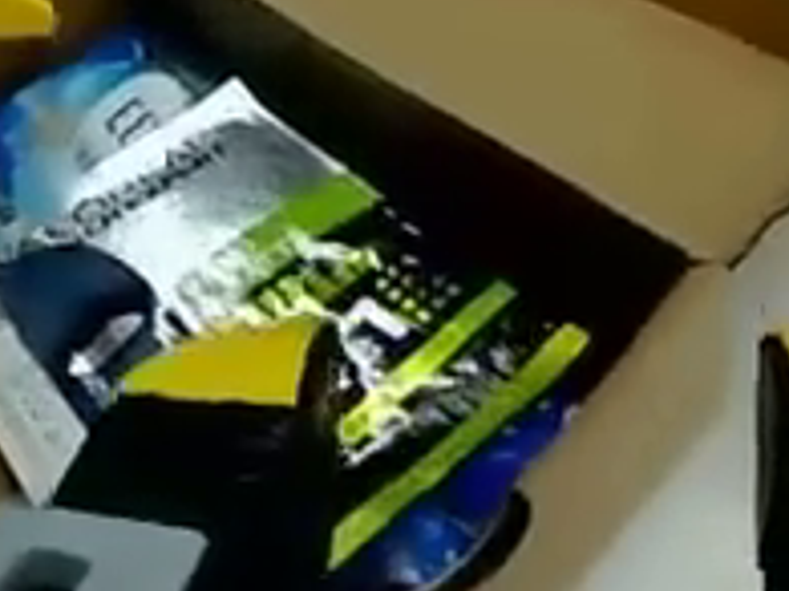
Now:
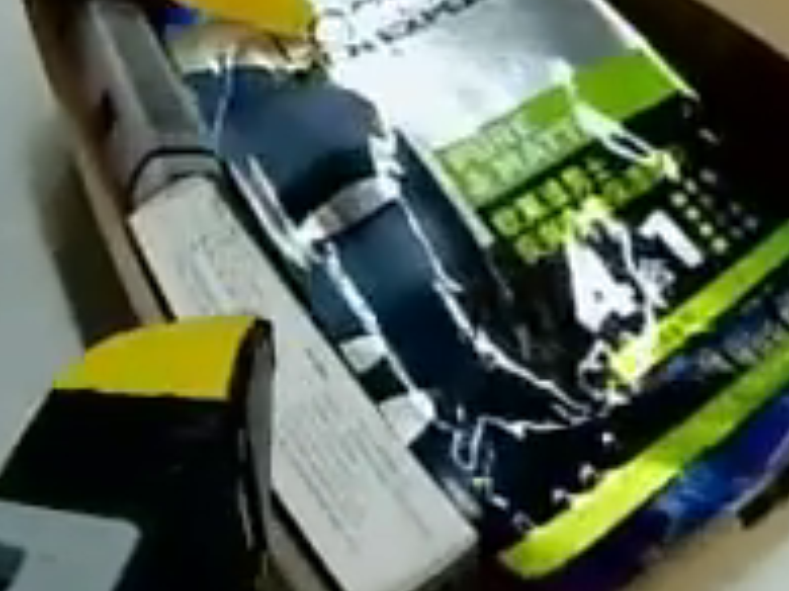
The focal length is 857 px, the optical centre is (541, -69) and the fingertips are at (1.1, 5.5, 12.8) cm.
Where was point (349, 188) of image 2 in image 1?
[112, 322]
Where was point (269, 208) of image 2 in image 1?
[51, 346]
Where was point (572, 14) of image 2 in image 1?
[283, 157]
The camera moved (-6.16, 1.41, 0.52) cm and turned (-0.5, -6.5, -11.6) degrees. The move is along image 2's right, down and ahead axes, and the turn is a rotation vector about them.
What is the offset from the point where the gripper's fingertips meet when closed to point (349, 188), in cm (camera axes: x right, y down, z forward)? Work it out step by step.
Match in image 1: (112, 322)
Lens distortion: too large to triangulate
Estimated depth: about 18.9 cm
Right of the camera: about -4.5 cm
Down from the camera: about 6.0 cm
Offset = (right, down, depth) - fingertips = (-4.5, 6.0, 18.9) - (1.1, 5.5, 12.8) = (-5.6, 0.5, 6.1) cm
If I closed now, would that point be between the fingertips? no
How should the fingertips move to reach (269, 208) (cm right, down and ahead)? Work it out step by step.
Match in image 1: (51, 346)
Lens distortion: too large to triangulate
Estimated depth: about 18.8 cm
Right of the camera: about -6.5 cm
Down from the camera: about 6.6 cm
Offset = (right, down, depth) - fingertips = (-6.5, 6.6, 18.8) - (1.1, 5.5, 12.8) = (-7.6, 1.1, 6.0) cm
If I closed now, would that point be between the fingertips? no
